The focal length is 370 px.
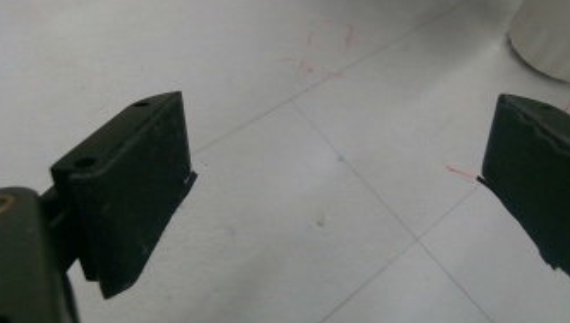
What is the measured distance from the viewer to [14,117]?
187 millimetres

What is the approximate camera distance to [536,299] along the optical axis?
0.474 feet

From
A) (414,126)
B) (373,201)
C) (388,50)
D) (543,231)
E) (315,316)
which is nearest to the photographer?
(543,231)

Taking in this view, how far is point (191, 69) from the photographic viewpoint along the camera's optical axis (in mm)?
204

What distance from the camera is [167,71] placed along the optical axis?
203 mm

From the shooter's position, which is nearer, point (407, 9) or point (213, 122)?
point (213, 122)

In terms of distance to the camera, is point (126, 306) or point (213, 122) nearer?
point (126, 306)

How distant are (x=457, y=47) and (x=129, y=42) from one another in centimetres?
19.1

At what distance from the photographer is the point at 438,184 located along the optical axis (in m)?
0.170

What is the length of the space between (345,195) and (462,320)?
68 mm

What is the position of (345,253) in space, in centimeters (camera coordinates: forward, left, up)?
(15.5, -2.6, -3.8)

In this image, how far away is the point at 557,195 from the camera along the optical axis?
0.070 meters

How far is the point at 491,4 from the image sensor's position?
0.232 meters

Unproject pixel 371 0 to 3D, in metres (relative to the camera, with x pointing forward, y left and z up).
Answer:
(0.233, -0.056, 0.104)

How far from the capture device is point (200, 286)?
5.85 inches

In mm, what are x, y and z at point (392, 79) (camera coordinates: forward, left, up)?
(202, -60, 45)

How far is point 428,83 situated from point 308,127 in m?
0.075

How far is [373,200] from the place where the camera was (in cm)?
16.7

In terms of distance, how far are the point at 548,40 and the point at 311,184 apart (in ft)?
0.486

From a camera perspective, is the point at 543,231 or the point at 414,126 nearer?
the point at 543,231

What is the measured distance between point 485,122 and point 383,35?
0.078 m

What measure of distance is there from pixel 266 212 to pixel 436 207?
0.251 feet

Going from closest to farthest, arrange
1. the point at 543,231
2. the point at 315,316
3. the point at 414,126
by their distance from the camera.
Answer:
the point at 543,231 → the point at 315,316 → the point at 414,126
